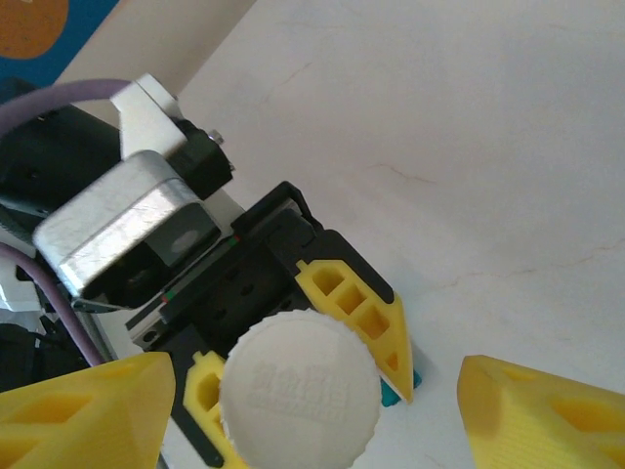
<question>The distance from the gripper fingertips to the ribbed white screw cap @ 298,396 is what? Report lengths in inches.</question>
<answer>0.3 in</answer>
